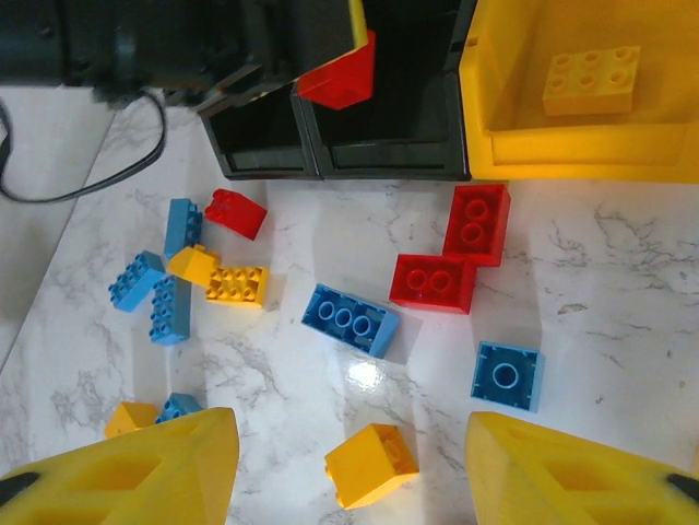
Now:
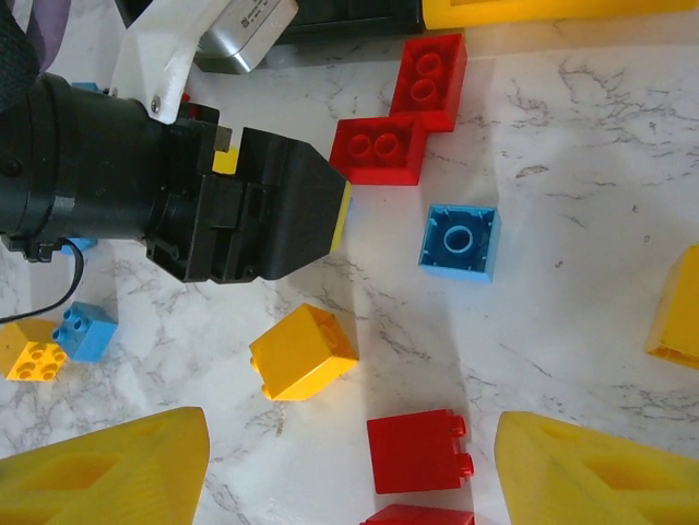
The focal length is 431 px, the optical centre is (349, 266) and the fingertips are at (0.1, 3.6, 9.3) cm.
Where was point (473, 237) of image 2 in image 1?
[518, 375]
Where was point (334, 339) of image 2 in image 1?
[397, 453]
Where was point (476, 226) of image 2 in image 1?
[521, 366]
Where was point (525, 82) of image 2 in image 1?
[564, 224]
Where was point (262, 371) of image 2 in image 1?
[335, 480]
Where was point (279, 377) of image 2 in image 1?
[350, 489]
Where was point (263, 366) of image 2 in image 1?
[336, 477]
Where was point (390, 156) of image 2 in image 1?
[444, 291]
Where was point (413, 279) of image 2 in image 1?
[466, 401]
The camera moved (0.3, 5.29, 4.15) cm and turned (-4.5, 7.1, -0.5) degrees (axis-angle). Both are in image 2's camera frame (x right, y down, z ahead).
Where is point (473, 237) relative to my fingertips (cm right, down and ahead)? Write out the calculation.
In image 1: (518, 375)
Lens distortion: small
Corrected for the turn = (518, 375) rotated by (4.5, -7.1, 0.5) degrees = (456, 337)
Disparity in y = 337 - 237 = 100 px
Pixels from centre = 337 - 266 = 71 px
Depth = (focal length * move down - pixels from centre * move ahead) / disparity = (431 * 5.29 - 71 * 4.15) / 100 = (2279.99 - 294.65) / 100 = 1985.34 / 100 = 19.9 cm
Right of the camera = (x - centre x) * depth / focal length = (473 - 349) * 19.9 / 431 = 5.7 cm
Down from the camera = (y - centre y) * depth / focal length = (237 - 266) * 19.9 / 431 = -1.3 cm
Offset = (right, down, depth) - fingertips = (5.7, -1.3, 19.9) - (0.1, 3.6, 9.3) = (5.6, -4.9, 10.6) cm
Between the fingers? no
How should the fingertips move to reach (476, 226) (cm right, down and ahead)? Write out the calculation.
In image 1: (521, 366)
Lens distortion: small
Corrected for the turn = (521, 366) rotated by (4.5, -7.1, 0.5) degrees = (459, 329)
Disparity in y = 329 - 226 = 103 px
Pixels from centre = 329 - 266 = 63 px
Depth = (focal length * move down - pixels from centre * move ahead) / disparity = (431 * 5.29 - 63 * 4.15) / 103 = (2279.99 - 261.45) / 103 = 2018.54 / 103 = 19.6 cm
Right of the camera = (x - centre x) * depth / focal length = (476 - 349) * 19.6 / 431 = 5.8 cm
Down from the camera = (y - centre y) * depth / focal length = (226 - 266) * 19.6 / 431 = -1.8 cm
Offset = (right, down, depth) - fingertips = (5.8, -1.8, 19.6) - (0.1, 3.6, 9.3) = (5.7, -5.4, 10.3) cm
Between the fingers? no
